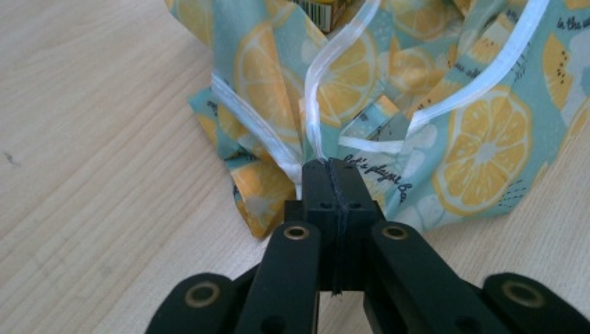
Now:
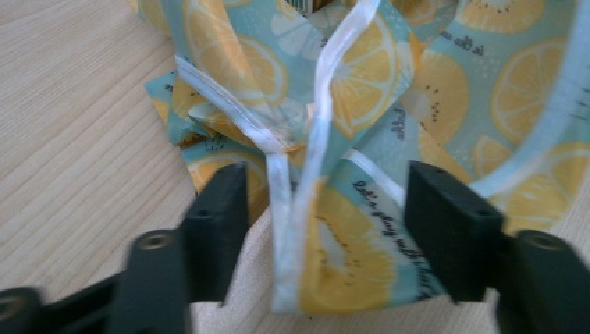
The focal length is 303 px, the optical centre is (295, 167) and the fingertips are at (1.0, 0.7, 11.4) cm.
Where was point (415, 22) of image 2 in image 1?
[426, 37]
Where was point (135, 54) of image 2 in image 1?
[171, 70]
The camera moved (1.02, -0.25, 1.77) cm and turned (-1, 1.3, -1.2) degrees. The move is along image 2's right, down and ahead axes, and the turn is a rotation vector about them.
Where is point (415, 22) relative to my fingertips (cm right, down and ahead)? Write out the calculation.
Match in image 1: (426, 37)
Lens distortion: small, but the shift is too small to rely on once the turn is undone
Depth by eye: about 17.7 cm
Right of the camera = (x - centre x) * depth / focal length = (415 - 295) * 17.7 / 303 = 7.0 cm
Down from the camera = (y - centre y) * depth / focal length = (22 - 167) * 17.7 / 303 = -8.5 cm
From the fingertips = (right, down, depth) - fingertips = (7.0, -8.5, 17.7) - (1.0, 0.7, 11.4) = (6.0, -9.2, 6.3) cm
Between the fingers? no
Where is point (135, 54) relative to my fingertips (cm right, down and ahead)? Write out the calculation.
Match in image 1: (171, 70)
Lens distortion: small
With the camera's turn undone = (171, 70) rotated by (1, -1.3, 1.2) degrees = (164, 60)
Shift in x = 164 - 135 = 29 px
Pixels from centre = 164 - 295 = -131 px
Depth = (focal length * move right - pixels from centre * move ahead) / shift = (303 * 1.02 - (-131) * 1.77) / 29 = (309.06 - (-231.87)) / 29 = 540.93 / 29 = 18.7 cm
Right of the camera = (x - centre x) * depth / focal length = (135 - 295) * 18.7 / 303 = -9.9 cm
Down from the camera = (y - centre y) * depth / focal length = (54 - 167) * 18.7 / 303 = -7.0 cm
From the fingertips = (right, down, depth) - fingertips = (-9.9, -7.0, 18.7) - (1.0, 0.7, 11.4) = (-10.9, -7.7, 7.3) cm
Between the fingers? no
